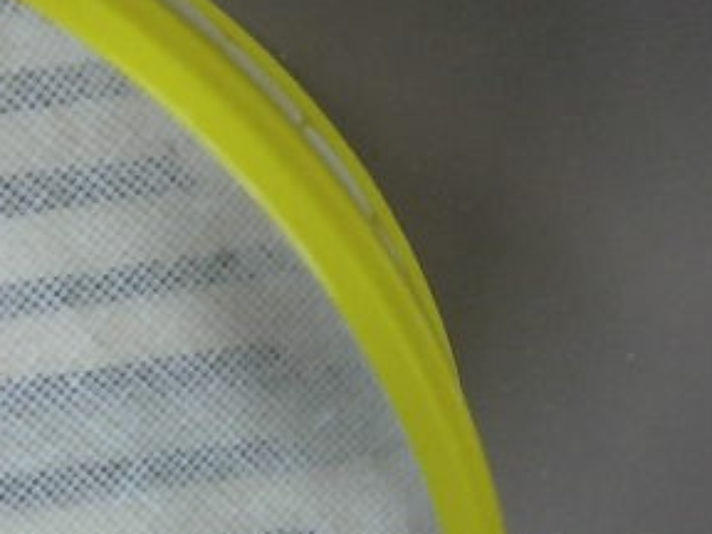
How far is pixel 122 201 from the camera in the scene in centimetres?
16.8

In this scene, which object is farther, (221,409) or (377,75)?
(377,75)

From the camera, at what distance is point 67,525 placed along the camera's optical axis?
0.181 meters

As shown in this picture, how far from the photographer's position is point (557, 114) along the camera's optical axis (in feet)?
0.804

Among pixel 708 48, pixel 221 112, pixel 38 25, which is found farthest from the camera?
pixel 708 48

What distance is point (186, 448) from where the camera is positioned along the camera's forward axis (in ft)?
0.581

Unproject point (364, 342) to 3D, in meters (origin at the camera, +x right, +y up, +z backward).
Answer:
(0.001, -0.009, -0.133)

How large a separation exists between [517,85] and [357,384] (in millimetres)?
103

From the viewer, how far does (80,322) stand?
0.574 ft

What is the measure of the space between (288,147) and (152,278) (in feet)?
0.163

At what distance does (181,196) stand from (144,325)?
2.2cm

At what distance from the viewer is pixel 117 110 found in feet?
0.532

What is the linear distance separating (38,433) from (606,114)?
136 millimetres

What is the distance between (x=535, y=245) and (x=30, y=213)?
11.8cm

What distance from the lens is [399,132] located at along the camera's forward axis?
0.807 feet

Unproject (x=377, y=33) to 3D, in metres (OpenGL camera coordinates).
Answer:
(0.004, 0.050, -0.243)

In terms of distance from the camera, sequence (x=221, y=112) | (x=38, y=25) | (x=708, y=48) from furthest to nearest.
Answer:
(x=708, y=48), (x=38, y=25), (x=221, y=112)

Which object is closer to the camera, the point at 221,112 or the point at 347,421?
the point at 221,112

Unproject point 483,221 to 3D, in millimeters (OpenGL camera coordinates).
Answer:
(28, 10, -249)

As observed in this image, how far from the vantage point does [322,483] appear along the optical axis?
0.172 meters

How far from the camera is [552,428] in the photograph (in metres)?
0.256

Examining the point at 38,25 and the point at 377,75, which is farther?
the point at 377,75

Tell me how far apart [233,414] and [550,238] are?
10.1 cm
